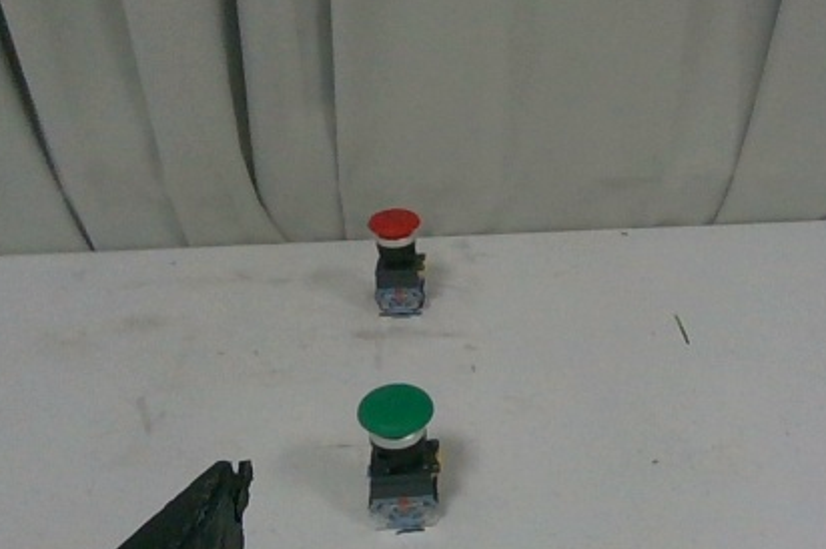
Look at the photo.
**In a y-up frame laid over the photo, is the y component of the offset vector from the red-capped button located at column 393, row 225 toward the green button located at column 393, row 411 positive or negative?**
negative

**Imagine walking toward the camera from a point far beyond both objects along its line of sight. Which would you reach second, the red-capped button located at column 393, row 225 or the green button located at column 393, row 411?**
the green button

